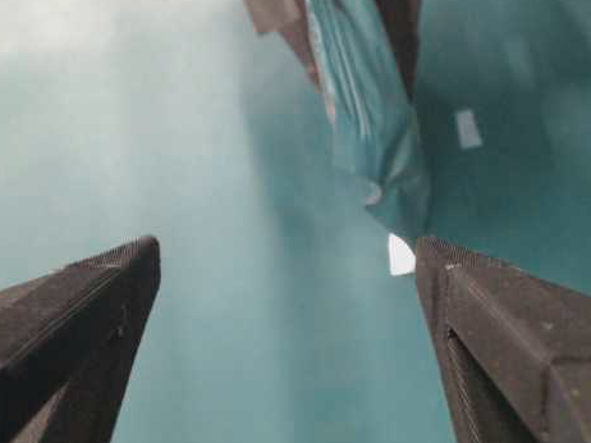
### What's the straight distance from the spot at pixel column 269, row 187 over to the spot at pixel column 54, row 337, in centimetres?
Looks like 27.5 centimetres.

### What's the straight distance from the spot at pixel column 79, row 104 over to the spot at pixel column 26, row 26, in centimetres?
Looks like 5.6 centimetres.

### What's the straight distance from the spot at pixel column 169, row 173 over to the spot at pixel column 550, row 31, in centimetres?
Looks like 18.9 centimetres.

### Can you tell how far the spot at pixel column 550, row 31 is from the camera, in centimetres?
The depth is 38.7 centimetres.

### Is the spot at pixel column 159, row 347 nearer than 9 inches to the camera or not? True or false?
false

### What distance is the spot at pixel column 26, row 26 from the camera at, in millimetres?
About 427 millimetres.

